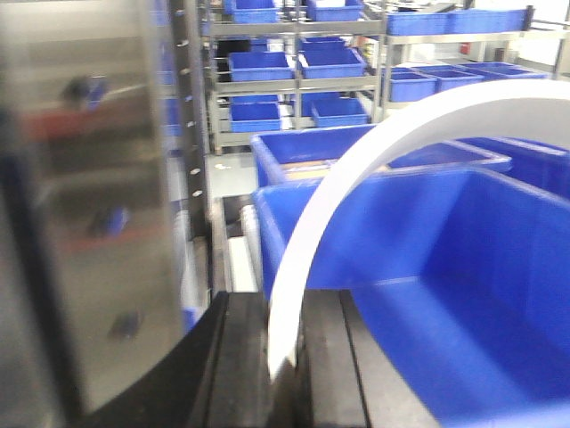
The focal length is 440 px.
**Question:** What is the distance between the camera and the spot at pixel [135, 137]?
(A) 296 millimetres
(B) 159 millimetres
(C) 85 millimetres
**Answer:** B

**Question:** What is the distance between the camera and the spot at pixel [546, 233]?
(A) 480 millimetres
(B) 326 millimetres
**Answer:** A

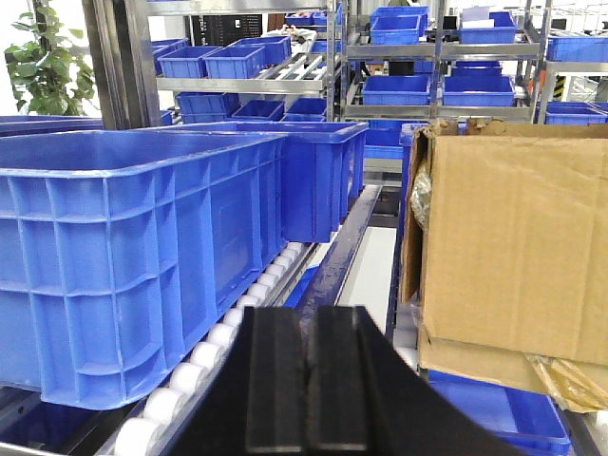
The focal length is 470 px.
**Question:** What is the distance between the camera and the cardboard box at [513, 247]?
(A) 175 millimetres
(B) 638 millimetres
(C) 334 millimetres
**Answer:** C

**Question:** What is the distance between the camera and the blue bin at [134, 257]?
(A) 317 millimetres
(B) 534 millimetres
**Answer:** A

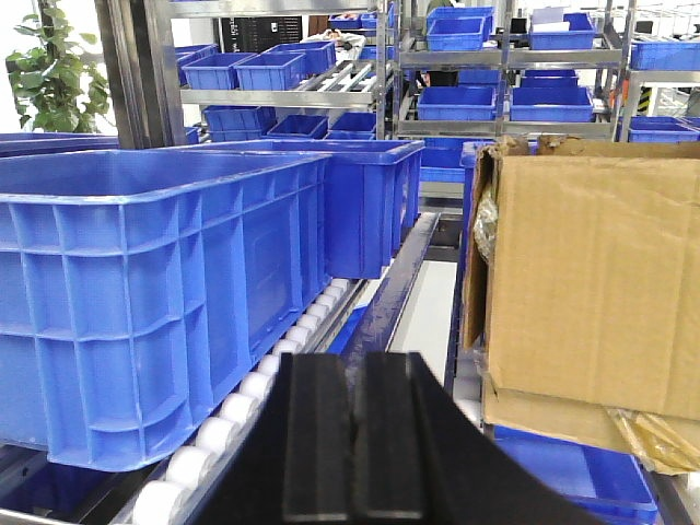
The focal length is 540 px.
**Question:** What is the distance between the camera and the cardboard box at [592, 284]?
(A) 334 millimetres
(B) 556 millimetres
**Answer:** A

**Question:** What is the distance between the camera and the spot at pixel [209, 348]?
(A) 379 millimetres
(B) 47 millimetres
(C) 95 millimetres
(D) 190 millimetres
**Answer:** A

